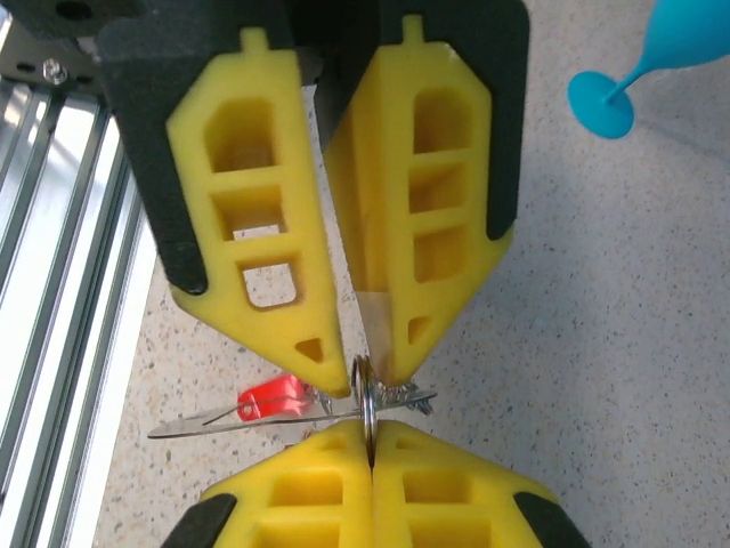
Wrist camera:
> which one closer to camera, the spot at pixel (314,71) or the red-headed metal key @ (274,400)? Answer in a sentence.
Of the spot at pixel (314,71) and the red-headed metal key @ (274,400), the shallower in depth is the spot at pixel (314,71).
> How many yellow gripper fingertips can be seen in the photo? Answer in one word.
Four
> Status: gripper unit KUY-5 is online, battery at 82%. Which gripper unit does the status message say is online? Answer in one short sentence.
The gripper unit online is KUY-5.
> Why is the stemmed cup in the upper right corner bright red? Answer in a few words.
It's blue, not red.
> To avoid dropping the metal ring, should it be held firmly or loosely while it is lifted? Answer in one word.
Firmly
